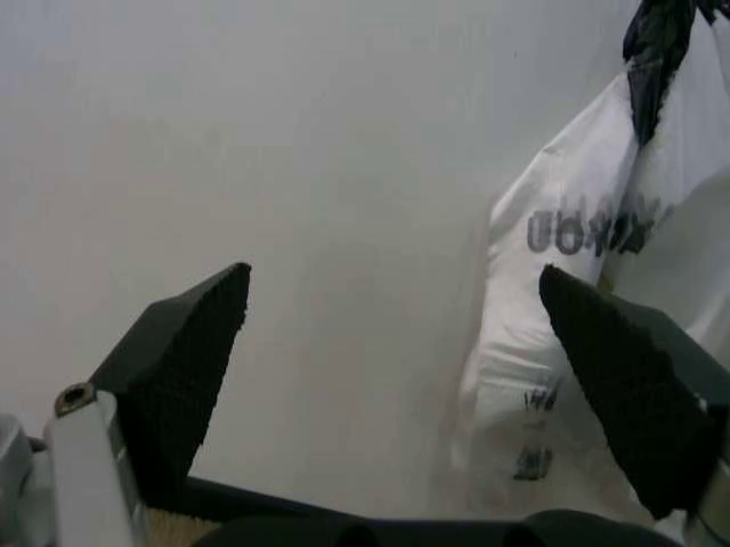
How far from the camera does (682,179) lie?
0.39m

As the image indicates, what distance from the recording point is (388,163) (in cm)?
40.9

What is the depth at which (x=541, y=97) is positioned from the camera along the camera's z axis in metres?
0.39

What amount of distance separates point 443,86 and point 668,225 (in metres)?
0.26

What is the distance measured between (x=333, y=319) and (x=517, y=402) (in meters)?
0.22

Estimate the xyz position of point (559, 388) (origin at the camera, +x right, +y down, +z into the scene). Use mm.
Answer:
(210, 90, 401)

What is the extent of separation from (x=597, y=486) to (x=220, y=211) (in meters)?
0.51

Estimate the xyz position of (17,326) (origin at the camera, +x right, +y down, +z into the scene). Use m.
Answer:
(-0.448, 0.048, 0.473)

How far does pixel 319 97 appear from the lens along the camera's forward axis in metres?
0.40

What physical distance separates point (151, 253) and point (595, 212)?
499mm

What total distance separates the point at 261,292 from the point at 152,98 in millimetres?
202

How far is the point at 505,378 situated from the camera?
16.17 inches

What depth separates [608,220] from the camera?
0.38 metres

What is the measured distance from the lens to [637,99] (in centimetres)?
36.9

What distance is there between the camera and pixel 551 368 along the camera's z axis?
0.40 m

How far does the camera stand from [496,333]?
16.41 inches

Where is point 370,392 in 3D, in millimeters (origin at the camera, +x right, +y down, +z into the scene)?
(6, 107, 457)

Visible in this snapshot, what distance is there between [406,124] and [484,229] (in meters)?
0.12
